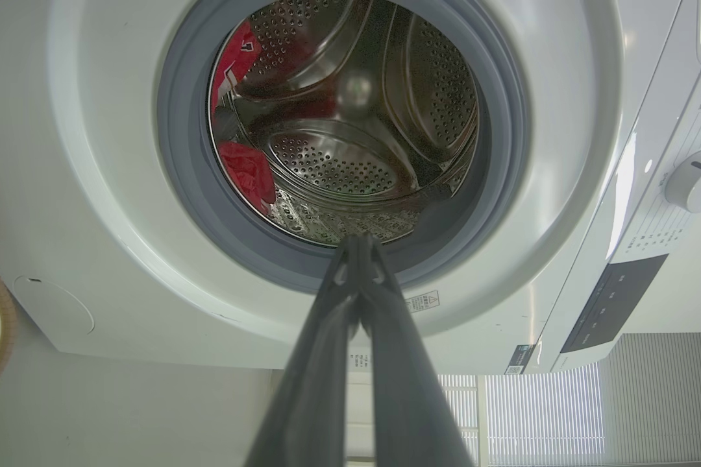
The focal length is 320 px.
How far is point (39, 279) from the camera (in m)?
0.38
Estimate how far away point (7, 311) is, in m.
0.30
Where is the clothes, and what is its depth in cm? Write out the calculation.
Position in the image: (246, 171)
Endpoints: (235, 142), (269, 209)
Apparent span = sqrt((269 - 235)**2 + (209 - 142)**2) = 75 px
Real span ~ 12.7 cm
Depth = focal length * real span / apparent span = 320 * 12.7 / 75 = 54.2 cm
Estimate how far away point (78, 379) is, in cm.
53.4
